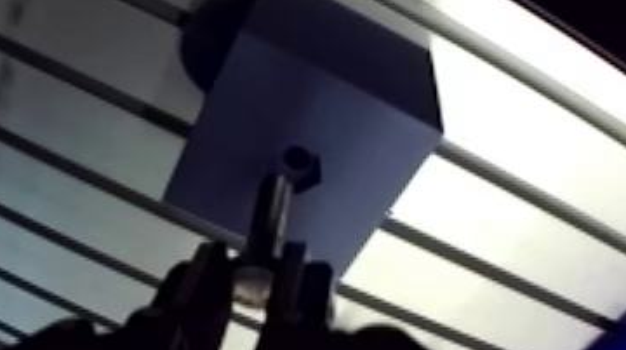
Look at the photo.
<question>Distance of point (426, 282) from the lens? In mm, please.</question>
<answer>about 344 millimeters</answer>
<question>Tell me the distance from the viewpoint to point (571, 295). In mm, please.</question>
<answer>about 339 millimeters</answer>
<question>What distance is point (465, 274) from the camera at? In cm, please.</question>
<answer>about 33.8 centimeters</answer>
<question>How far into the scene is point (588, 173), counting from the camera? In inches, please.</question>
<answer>about 11.7 inches</answer>
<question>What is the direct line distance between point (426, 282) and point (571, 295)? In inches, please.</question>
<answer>about 3.2 inches</answer>
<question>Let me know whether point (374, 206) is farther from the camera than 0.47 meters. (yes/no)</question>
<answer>no</answer>
